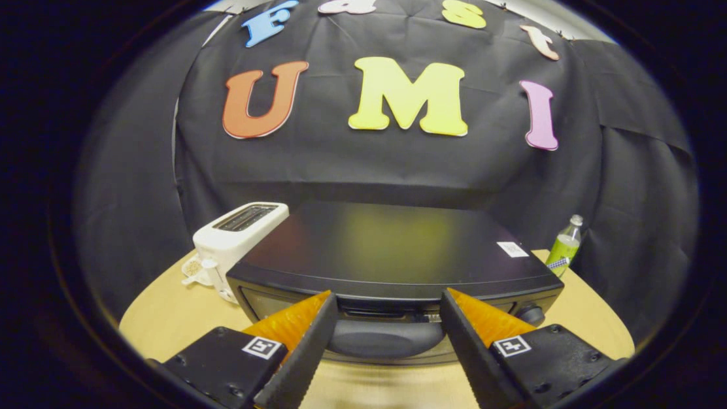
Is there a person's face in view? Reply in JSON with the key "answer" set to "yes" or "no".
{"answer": "no"}
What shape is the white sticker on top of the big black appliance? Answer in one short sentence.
The sticker is four-sided, roughly rectangular.
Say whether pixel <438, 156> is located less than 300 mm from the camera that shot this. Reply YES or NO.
NO
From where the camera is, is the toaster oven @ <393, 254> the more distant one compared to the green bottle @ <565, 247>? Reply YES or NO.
NO
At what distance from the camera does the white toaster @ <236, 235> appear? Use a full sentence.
The white toaster @ <236, 235> sits 275 mm from the camera.
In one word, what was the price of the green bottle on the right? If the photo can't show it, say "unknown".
Unknown
